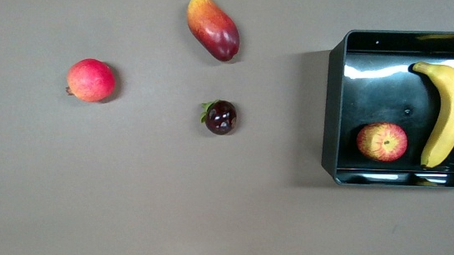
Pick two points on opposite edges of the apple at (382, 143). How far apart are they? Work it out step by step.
True span ≈ 6.7 cm
Opposite edges: (382, 122), (382, 161)
Span in pixels = 161 - 122 = 39 px
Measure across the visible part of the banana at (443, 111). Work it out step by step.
True span ≈ 15.9 cm
Opposite edges: (439, 64), (448, 155)
Span in pixels = √((448 - 439)² + (155 - 64)²) = 91 px
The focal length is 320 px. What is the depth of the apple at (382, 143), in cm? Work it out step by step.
Distance from the camera = focal length · true span / span in pixels = 320 · 6.7 / 39 = 55.0 cm
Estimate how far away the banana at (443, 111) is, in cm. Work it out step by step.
Distance from the camera = focal length · true span / span in pixels = 320 · 15.9 / 91 = 55.9 cm
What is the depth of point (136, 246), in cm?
66.0
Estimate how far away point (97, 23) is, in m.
0.598
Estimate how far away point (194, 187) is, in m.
0.636
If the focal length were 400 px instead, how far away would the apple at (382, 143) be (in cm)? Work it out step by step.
Distance from the camera = focal length · true span / span in pixels = 400 · 6.7 / 39 = 68.7 cm
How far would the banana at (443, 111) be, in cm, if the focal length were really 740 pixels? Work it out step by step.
Distance from the camera = focal length · true span / span in pixels = 740 · 15.9 / 91 = 129.3 cm
